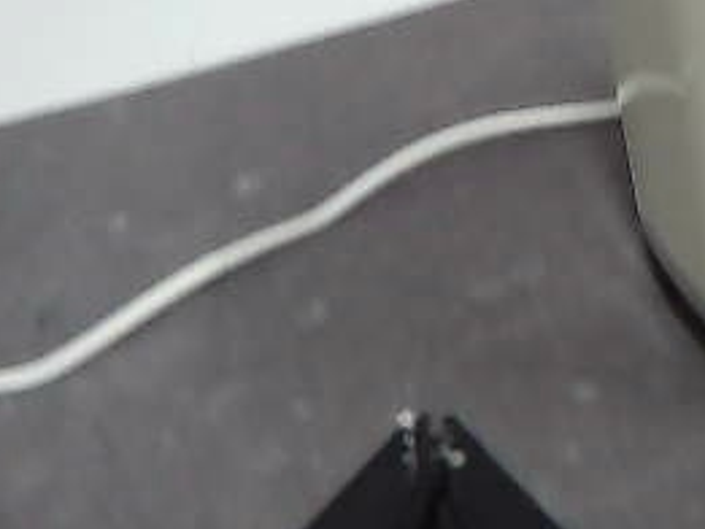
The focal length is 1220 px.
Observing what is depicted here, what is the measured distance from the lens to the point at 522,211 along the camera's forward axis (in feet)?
1.573

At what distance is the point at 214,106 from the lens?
2.213ft

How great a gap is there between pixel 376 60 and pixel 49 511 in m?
0.352

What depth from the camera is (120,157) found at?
648 mm

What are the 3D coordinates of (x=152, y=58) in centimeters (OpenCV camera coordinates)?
(-11.4, -11.9, 70.6)

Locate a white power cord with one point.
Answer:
(90,333)

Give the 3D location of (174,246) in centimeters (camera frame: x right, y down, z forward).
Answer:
(-7.6, -0.8, 52.8)

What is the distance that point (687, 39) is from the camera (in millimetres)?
306

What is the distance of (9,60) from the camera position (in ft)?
2.279

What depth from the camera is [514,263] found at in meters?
0.448

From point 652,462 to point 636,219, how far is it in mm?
134

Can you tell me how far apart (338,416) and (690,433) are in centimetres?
11.2

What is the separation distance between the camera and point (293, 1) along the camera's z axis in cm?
70.1

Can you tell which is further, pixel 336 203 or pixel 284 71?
pixel 284 71

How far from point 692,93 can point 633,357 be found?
0.100m

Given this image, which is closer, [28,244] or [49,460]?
[49,460]

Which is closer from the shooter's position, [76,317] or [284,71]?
[76,317]

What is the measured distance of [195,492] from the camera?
1.254 ft
